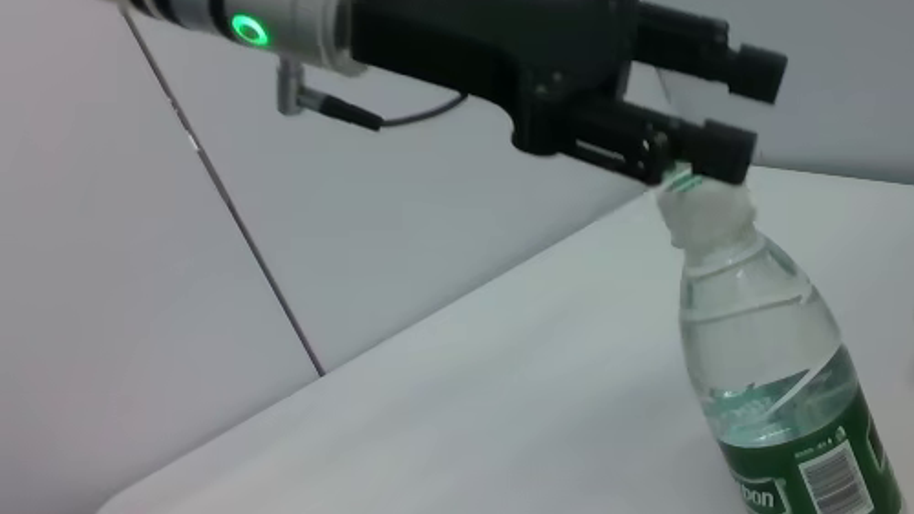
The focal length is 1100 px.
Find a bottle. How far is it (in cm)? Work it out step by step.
Location: (774, 379)
Edges: (705, 417), (849, 358)
Size in the image = √((849 - 705)² + (417 - 358)²) = 156 px
True size ≈ 5.8 cm
Depth = focal length · true size / size in the image = 1100 · 5.8 / 156 = 40.9 cm
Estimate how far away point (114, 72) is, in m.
0.818
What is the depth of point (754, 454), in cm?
40.9
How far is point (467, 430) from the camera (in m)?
0.712
